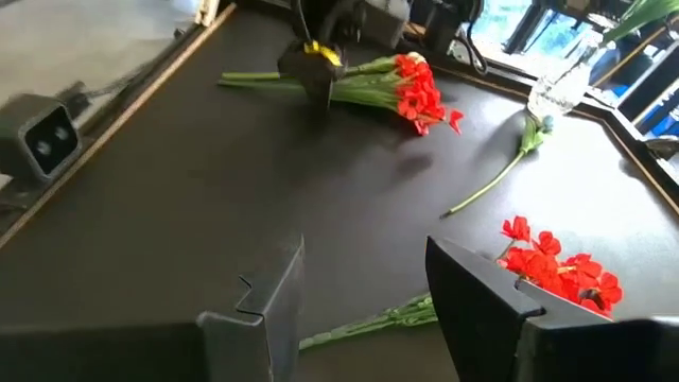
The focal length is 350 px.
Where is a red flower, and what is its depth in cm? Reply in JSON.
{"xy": [517, 231], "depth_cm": 32.1}
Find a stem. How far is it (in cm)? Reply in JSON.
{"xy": [491, 185], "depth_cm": 40.8}
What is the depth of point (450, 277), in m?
0.089
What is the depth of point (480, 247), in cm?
32.9
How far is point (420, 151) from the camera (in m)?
0.415
